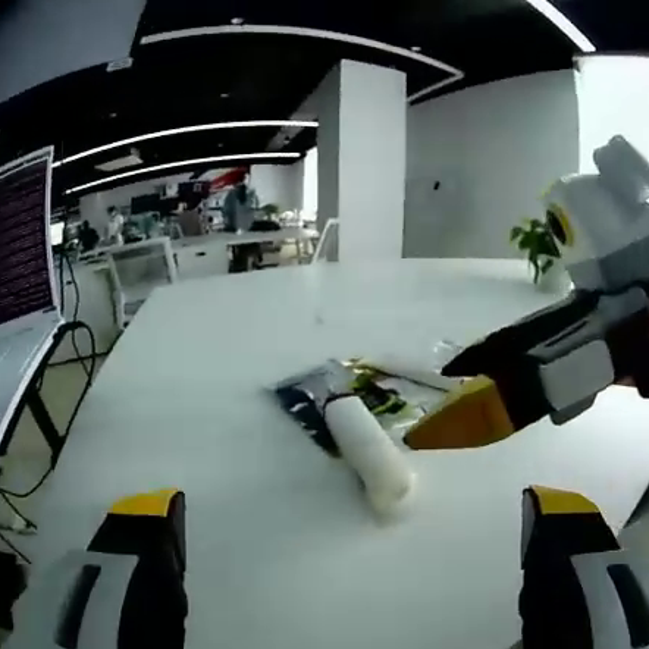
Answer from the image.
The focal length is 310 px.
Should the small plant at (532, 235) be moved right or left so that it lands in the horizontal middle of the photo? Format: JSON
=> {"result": "left"}
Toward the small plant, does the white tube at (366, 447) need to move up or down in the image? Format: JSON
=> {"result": "up"}
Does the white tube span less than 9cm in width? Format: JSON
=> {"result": true}
